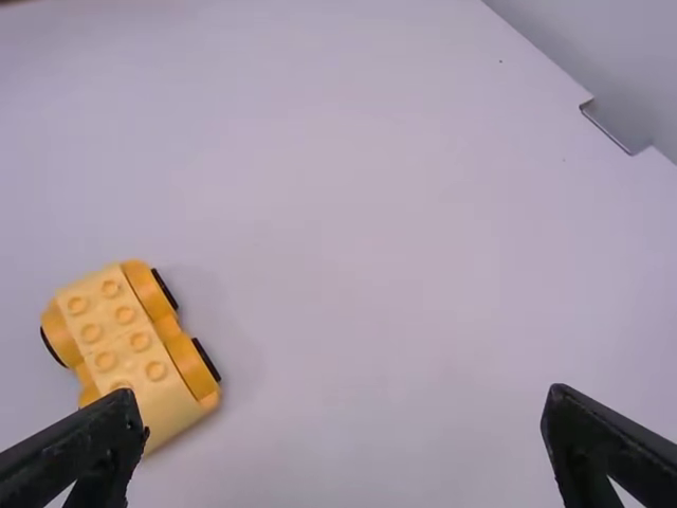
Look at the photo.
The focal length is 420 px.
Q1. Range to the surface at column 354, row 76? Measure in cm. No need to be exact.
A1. Approx. 35 cm

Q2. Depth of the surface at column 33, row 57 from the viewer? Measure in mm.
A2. Approx. 316 mm

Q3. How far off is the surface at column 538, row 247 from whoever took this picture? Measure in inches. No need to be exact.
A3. Approx. 12 in

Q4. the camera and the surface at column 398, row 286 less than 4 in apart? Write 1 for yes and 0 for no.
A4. 0

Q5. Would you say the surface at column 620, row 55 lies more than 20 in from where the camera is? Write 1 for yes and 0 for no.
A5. 0

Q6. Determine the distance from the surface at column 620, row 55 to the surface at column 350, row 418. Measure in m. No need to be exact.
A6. Approx. 0.40 m

